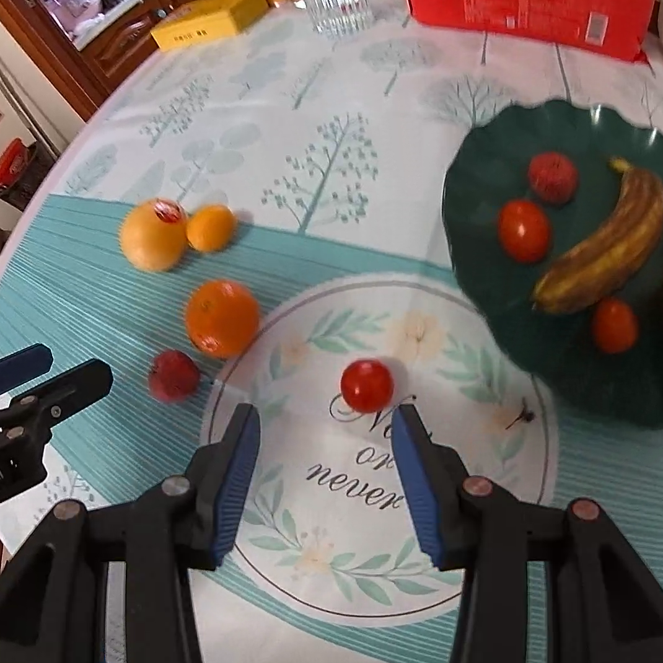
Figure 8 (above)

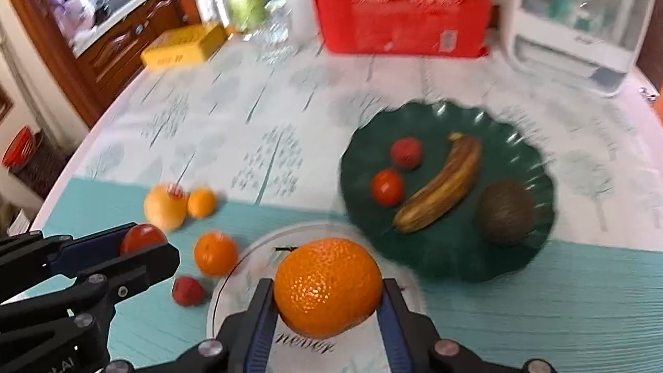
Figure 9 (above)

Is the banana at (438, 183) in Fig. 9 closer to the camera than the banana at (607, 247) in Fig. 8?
no

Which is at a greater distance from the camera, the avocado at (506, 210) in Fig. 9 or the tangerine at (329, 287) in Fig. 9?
the avocado

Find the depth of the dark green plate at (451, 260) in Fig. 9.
27.8 centimeters

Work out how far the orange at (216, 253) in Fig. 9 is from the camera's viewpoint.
29.1 centimeters

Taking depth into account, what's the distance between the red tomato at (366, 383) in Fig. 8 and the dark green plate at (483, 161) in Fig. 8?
16.2 centimeters

